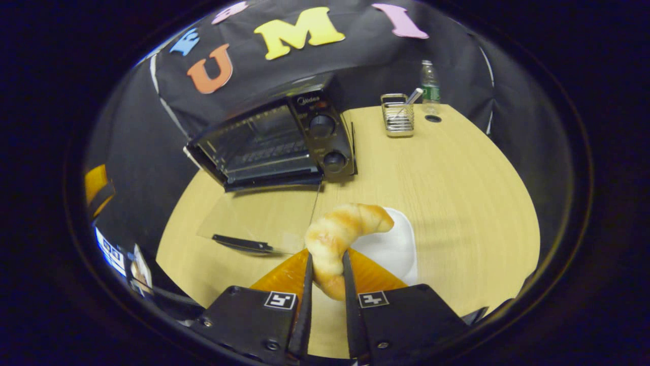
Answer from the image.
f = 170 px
Question: Guess how far the spot at x=412, y=202 is from the lens. Use inches. Just the number.
Answer: 9.8

Question: Distance, the spot at x=417, y=256 to the spot at x=368, y=215, in inches? Just the number.
Answer: 5.0

Question: What's the 3D distance the spot at x=322, y=276 to the spot at x=386, y=180, in inches? Just the number.
Answer: 9.5

Question: distance camera the spot at x=236, y=120
Use inches. Just the number.
Answer: 9.1

Question: Tell me the distance between the camera and the spot at x=386, y=180. Use inches. Just the number.
Answer: 11.7

Question: What distance separates the spot at x=368, y=215 from the camera, in inches? Just the number.
Answer: 5.7

